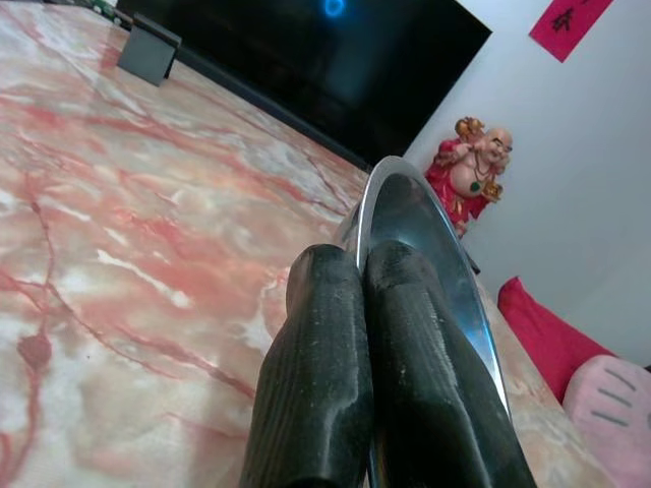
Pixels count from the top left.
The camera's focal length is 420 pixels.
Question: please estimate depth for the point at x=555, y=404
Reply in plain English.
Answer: In this image, the depth of the point at x=555, y=404 is roughly 51.5 centimeters.

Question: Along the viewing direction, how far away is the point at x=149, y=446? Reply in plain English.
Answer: Measured from the camera, the point at x=149, y=446 is 19.7 centimeters away.

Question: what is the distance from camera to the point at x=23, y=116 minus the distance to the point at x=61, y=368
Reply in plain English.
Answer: The point at x=23, y=116 is more remote from the camera than the point at x=61, y=368 by 15.8 centimeters.

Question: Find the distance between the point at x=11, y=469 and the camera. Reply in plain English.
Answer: The camera sees the point at x=11, y=469 at a depth of 16.0 centimeters.

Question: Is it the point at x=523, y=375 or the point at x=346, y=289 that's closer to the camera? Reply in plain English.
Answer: In the depth comparison of the point at x=523, y=375 and the point at x=346, y=289, the closer one is the point at x=346, y=289.

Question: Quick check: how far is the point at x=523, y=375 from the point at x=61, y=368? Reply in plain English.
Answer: The distance separating the point at x=523, y=375 and the point at x=61, y=368 is roughly 52.1 centimeters.

